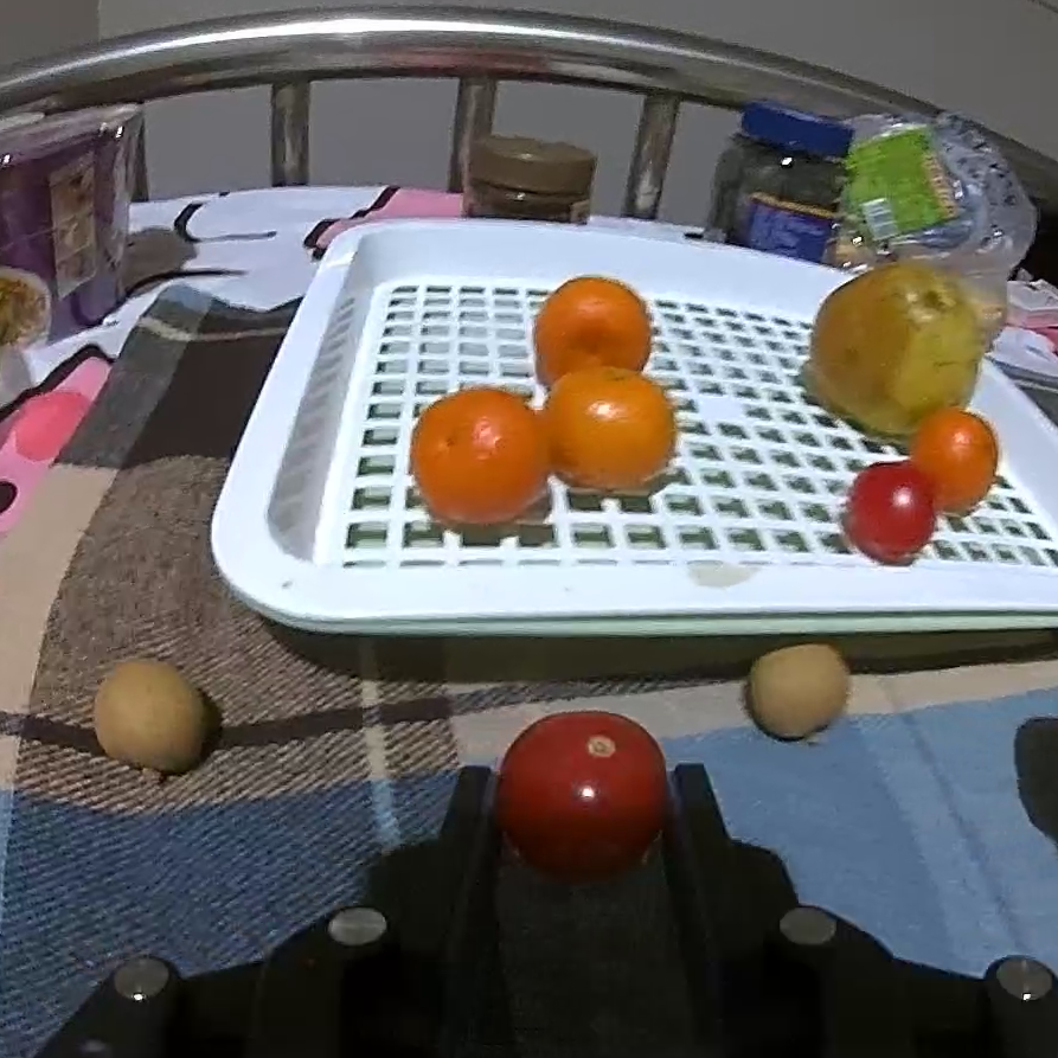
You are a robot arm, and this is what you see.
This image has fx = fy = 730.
- Edge to edge, how wide is the round red tomato?
- approx. 0.027 m
- Depth to the white plastic grid tray, please.
- approx. 0.158 m
- How far does the camera sit from the round red tomato?
- approx. 0.110 m
